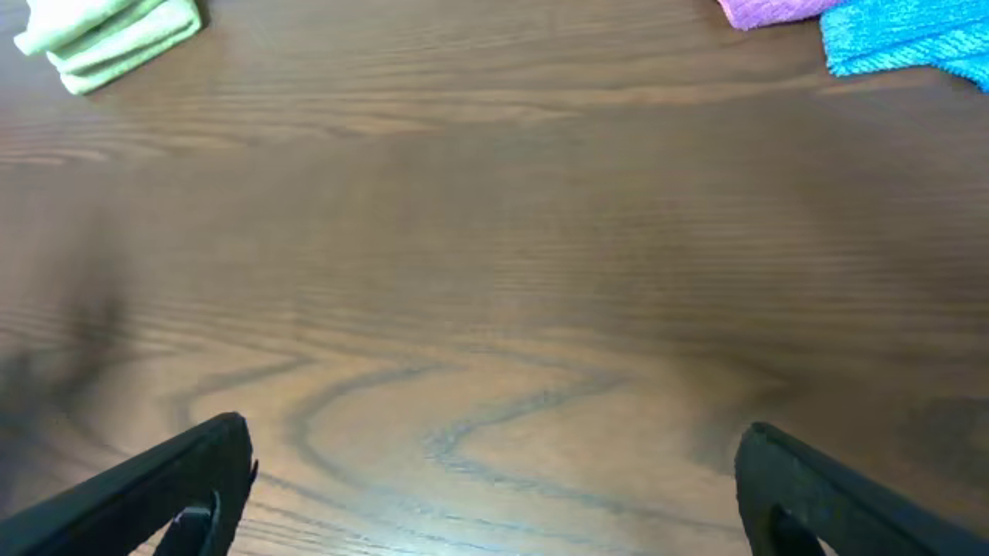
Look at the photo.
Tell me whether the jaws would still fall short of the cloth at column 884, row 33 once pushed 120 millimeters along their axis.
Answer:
yes
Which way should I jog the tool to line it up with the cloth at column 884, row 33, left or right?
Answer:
right
